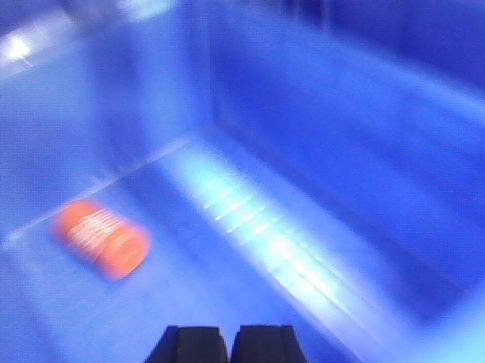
- How wide must the gripper open to fit around the orange cylinder? In meters, please. Just the number.
= 0.051
- what's the real distance the blurred blue bin to the orange cylinder
In meters, please. Just the number.
= 0.251
- Could you estimate how far the orange cylinder is from the camera? In meters, please. Just the number.
= 0.469
